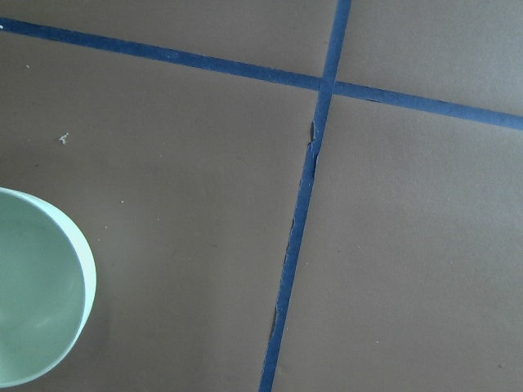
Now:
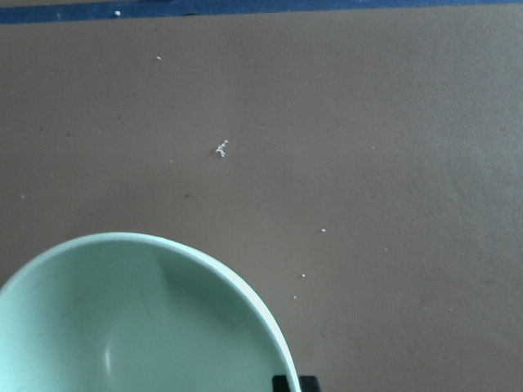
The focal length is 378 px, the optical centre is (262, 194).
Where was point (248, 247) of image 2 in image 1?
[73, 204]
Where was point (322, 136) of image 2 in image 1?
[130, 142]
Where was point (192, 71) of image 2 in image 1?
[50, 81]
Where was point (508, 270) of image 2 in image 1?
[226, 241]
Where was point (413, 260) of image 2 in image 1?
[173, 228]
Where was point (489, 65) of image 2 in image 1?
[238, 117]
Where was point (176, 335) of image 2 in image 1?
[18, 252]
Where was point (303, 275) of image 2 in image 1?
[106, 227]
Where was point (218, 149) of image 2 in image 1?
[61, 138]
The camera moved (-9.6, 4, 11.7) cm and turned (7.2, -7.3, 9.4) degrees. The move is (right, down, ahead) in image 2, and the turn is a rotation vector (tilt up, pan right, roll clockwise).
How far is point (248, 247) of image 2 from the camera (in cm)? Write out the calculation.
Match in image 1: (73, 204)
Lens distortion: small
Without the rotation = (73, 204) rotated by (-7.2, 7.3, -9.4) degrees = (135, 276)
Shift in x = 135 - 248 = -113 px
Pixels from centre = 135 - 262 = -127 px
Depth = (focal length * move right - pixels from centre * move ahead) / shift = (378 * (-9.6) - (-127) * 11.7) / (-113) = (-3628.8 - (-1485.9)) / (-113) = -2142.9 / (-113) = 19.0 cm
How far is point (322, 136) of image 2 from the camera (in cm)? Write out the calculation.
Match in image 1: (130, 142)
Lens distortion: small
Without the rotation = (130, 142) rotated by (-7.2, 7.3, -9.4) degrees = (180, 208)
Shift in x = 180 - 322 = -142 px
Pixels from centre = 180 - 262 = -82 px
Depth = (focal length * move right - pixels from centre * move ahead) / shift = (378 * (-9.6) - (-82) * 11.7) / (-142) = (-3628.8 - (-959.4)) / (-142) = -2669.4 / (-142) = 18.8 cm
